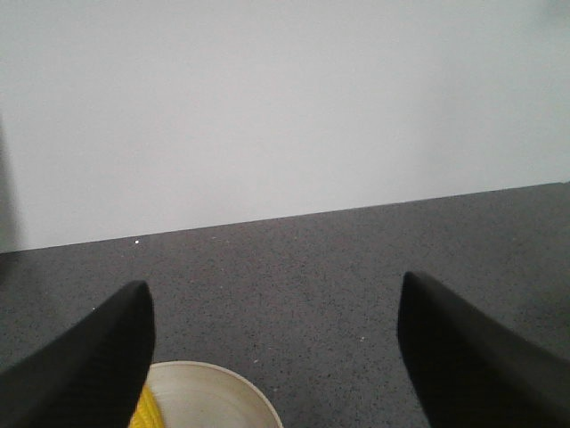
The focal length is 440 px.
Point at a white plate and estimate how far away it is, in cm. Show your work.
Pixel: (197, 394)
Edges: (154, 394), (263, 394)
Apparent size = 263 - 154 = 109 px
Real size: about 9.3 cm
Depth = focal length * real size / apparent size = 440 * 9.3 / 109 = 37.5 cm
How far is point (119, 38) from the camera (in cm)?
54.0
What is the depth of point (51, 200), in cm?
61.5
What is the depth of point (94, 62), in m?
0.547
